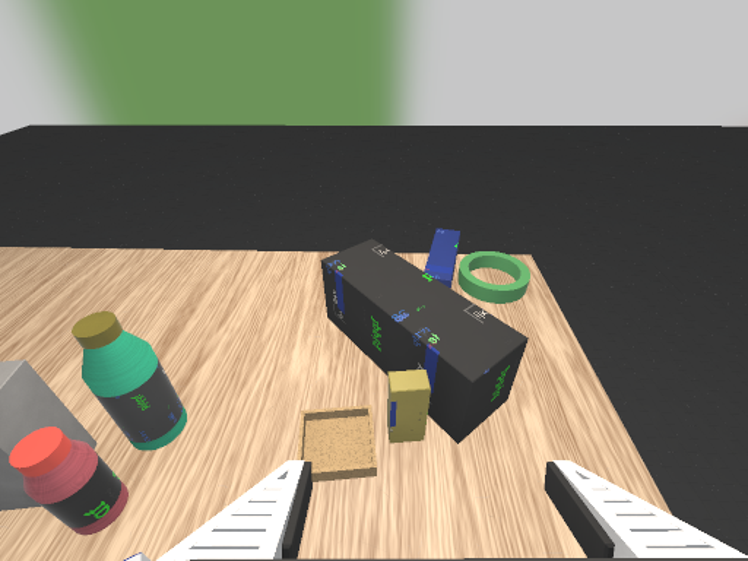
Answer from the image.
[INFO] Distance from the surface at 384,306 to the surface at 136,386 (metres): 0.231
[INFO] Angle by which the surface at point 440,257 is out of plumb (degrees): 90
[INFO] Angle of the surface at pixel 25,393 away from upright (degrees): 0
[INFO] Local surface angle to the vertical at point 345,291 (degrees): 1
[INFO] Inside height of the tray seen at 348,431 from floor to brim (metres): 0.013
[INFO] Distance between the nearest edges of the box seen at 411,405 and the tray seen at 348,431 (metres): 0.015
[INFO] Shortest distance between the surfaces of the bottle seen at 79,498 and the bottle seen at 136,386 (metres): 0.029
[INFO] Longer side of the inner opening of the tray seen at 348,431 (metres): 0.064
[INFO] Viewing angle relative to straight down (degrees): 53
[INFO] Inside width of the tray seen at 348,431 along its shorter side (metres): 0.056
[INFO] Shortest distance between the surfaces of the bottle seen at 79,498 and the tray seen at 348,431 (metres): 0.147
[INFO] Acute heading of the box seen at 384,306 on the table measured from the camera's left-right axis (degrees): 51
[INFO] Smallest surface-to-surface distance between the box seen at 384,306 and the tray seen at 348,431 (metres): 0.045
